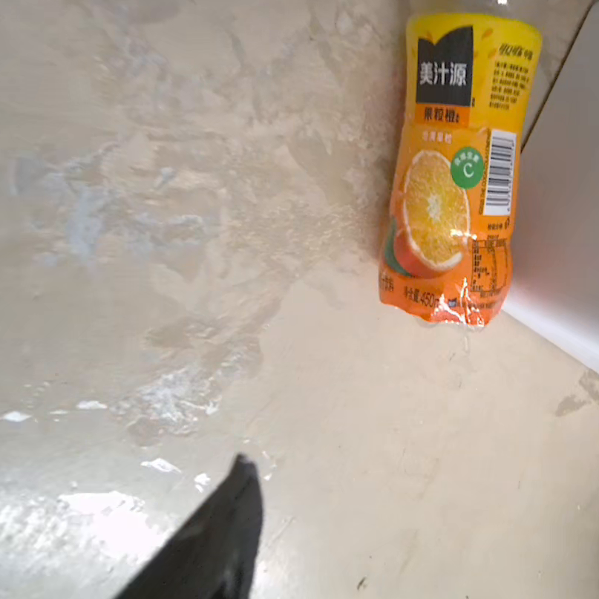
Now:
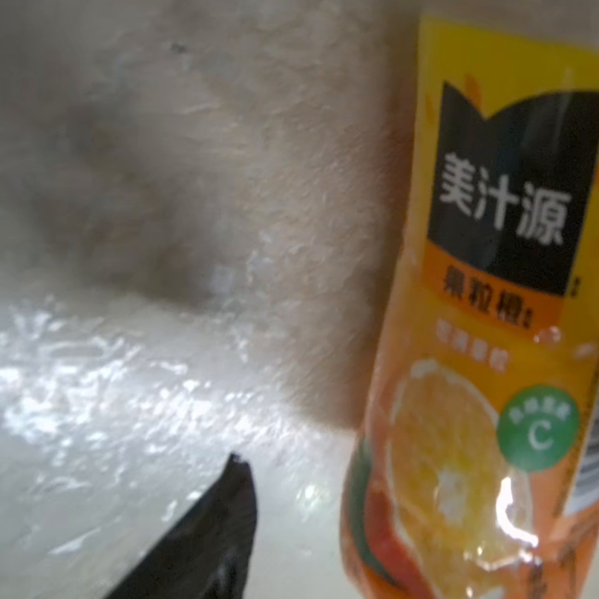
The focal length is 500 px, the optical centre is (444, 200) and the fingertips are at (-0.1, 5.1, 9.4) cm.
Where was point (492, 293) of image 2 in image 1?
[443, 111]
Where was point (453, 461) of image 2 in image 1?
[433, 190]
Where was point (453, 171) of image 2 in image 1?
[424, 69]
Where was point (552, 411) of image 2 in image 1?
[471, 158]
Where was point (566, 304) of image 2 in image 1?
[471, 110]
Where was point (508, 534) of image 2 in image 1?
[459, 221]
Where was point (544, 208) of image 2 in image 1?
[458, 71]
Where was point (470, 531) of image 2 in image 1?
[443, 223]
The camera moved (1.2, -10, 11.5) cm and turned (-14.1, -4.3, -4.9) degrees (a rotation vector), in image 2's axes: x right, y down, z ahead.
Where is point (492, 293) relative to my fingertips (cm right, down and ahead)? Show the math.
Match in image 1: (443, 111)
Lens distortion: small
With the camera's turn undone = (443, 111) rotated by (14.1, 4.3, 4.9) degrees = (496, -23)
Disparity in y = -23 − 293 = -316 px
Pixels from centre = -23 − 200 = -223 px
Depth = (focal length × move down − pixels from centre × move ahead) / disparity = (500 × (-10) − (-223) × 11.5) / (-316) = (-5000 − (-2564.5)) / (-316) = -2435.5 / (-316) = 7.7 cm
Right of the camera = (x − centre x) × depth / focal length = (492 − 444) × 7.7 / 500 = 0.7 cm
Down from the camera = (y − centre y) × depth / focal length = (293 − 200) × 7.7 / 500 = 1.4 cm
From the fingertips = (right, down, depth) − fingertips = (0.7, 1.4, 7.7) − (-0.1, 5.1, 9.4) = (0.8, -3.7, -1.7) cm
Between the fingers? no
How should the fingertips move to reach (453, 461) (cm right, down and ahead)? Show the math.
Match in image 1: (433, 190)
Lens distortion: small
With the camera's turn undone = (433, 190) rotated by (14.1, 4.3, 4.9) degrees = (477, 64)
Disparity in y = 64 − 461 = -397 px
Pixels from centre = 64 − 200 = -136 px
Depth = (focal length × move down − pixels from centre × move ahead) / disparity = (500 × (-10) − (-136) × 11.5) / (-397) = (-5000 − (-1564)) / (-397) = -3436 / (-397) = 8.7 cm
Right of the camera ≈ 0.2 cm
Down from the camera ≈ 4.2 cm
From the fingertips = (right, down, depth) − fingertips = (0.2, 4.2, 8.7) − (-0.1, 5.1, 9.4) = (0.3, -0.9, -0.7) cm
Between the fingers? maybe
